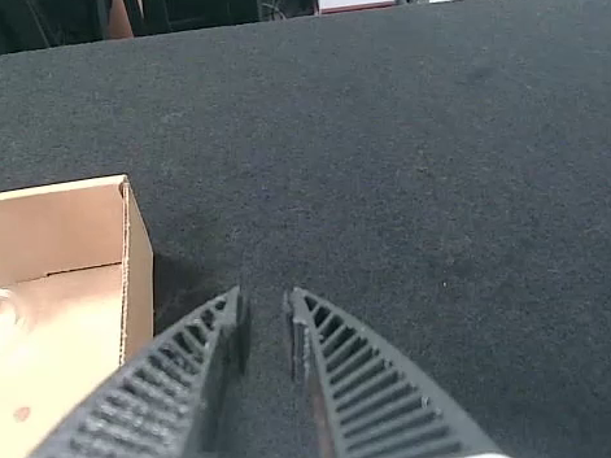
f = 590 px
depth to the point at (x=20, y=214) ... 0.25 m
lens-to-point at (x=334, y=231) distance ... 0.28 m
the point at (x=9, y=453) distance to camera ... 0.22 m
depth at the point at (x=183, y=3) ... 1.43 m
